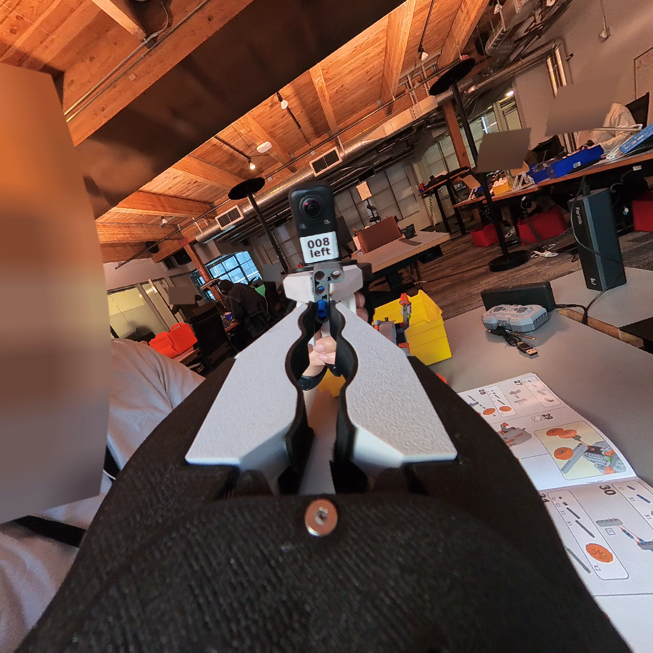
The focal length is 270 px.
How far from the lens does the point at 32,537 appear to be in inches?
10.31

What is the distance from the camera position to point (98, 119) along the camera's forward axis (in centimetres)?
261.6

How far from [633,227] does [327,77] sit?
4695 millimetres

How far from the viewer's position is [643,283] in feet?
1.60

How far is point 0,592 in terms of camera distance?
234 mm

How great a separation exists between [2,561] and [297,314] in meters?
0.36

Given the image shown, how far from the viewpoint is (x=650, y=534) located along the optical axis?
204mm

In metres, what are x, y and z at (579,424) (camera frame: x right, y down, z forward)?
(0.272, 0.105, 0.295)

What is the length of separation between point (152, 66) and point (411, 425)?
364.9cm

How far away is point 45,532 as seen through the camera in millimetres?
268

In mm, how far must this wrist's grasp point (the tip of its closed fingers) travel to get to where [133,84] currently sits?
3638

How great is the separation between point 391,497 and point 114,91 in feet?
12.60

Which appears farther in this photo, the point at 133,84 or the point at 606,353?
the point at 133,84

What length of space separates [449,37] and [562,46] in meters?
2.00

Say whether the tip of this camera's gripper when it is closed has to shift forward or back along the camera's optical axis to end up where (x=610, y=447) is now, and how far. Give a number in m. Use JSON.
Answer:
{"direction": "forward", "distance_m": 0.106}

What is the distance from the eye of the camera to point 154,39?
2331 mm

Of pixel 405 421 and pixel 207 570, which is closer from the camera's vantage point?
pixel 207 570

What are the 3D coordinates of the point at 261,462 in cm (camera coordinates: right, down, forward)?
(-1.6, 3.3, 6.6)

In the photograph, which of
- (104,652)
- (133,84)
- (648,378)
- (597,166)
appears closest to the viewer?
(104,652)

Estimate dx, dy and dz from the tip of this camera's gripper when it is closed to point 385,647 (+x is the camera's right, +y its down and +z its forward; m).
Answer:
(0.010, 0.057, -0.116)

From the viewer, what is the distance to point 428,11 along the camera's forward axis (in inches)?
160.32

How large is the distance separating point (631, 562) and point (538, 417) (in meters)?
0.15

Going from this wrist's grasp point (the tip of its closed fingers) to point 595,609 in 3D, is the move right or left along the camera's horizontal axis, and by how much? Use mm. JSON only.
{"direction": "right", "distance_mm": 44}

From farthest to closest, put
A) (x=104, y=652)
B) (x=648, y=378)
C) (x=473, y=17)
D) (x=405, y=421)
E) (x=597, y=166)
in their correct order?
(x=473, y=17)
(x=597, y=166)
(x=648, y=378)
(x=405, y=421)
(x=104, y=652)

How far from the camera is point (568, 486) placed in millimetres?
257

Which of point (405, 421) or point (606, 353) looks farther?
point (606, 353)

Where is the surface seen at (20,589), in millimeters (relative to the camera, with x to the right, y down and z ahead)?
(-272, 234, 243)
